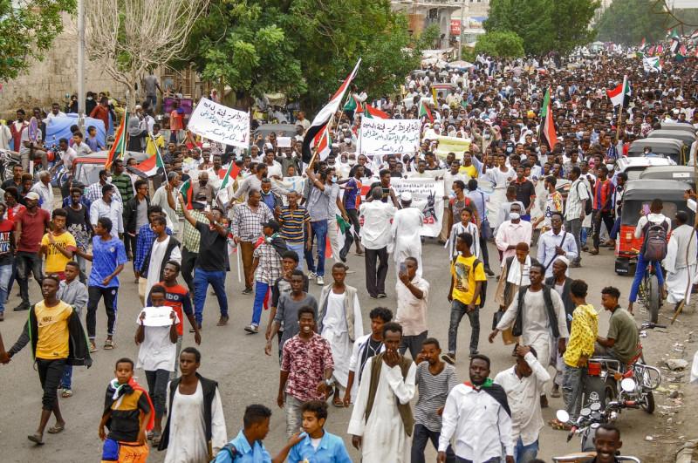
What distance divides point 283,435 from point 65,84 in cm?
2451

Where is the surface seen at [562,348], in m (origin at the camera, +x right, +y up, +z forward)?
(2.02, -1.10, 9.25)

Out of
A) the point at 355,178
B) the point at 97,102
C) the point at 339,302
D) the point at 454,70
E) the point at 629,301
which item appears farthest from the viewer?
the point at 454,70

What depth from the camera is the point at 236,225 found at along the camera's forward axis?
12844mm

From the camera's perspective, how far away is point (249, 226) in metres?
12.7

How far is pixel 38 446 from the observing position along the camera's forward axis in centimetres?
840

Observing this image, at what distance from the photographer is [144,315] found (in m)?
8.44

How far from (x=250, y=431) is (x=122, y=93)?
29258 millimetres

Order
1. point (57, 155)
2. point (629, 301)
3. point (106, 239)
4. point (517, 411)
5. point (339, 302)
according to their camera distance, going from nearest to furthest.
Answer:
point (517, 411), point (339, 302), point (106, 239), point (629, 301), point (57, 155)

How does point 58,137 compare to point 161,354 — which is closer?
point 161,354

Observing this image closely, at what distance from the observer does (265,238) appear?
1115 cm

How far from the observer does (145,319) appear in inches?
331

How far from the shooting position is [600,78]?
5612cm

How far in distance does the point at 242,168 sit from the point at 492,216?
459cm

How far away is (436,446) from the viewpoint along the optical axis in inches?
289

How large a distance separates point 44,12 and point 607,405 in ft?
49.0

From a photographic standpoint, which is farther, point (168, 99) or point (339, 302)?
point (168, 99)

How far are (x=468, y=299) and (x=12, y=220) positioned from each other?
19.7 feet

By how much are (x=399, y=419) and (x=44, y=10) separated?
1501 centimetres

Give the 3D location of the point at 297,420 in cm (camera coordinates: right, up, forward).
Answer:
(-43, -156, 805)

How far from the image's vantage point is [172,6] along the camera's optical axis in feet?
86.4

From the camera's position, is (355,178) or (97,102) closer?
(355,178)

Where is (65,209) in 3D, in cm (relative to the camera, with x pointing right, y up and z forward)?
(-358, 27, 1234)
